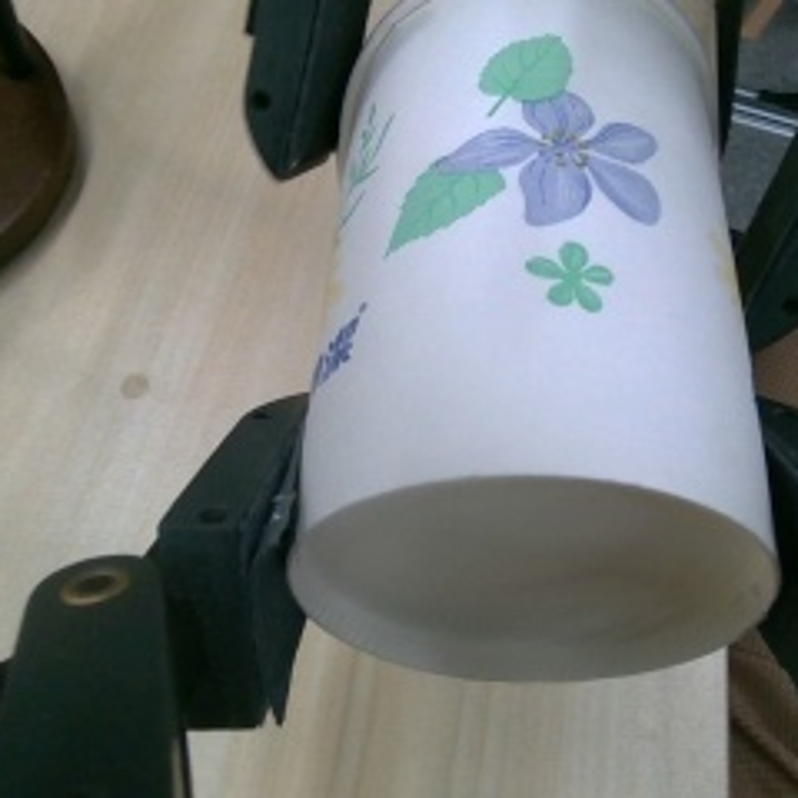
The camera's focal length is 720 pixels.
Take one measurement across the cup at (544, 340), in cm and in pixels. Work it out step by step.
Physical span ≈ 4.3 cm
Opposite edges: (327, 340), (746, 340)
Span in pixels = 746 - 327 = 419 px
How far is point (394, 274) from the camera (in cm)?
7.0
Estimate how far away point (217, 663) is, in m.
0.070
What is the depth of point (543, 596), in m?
0.076
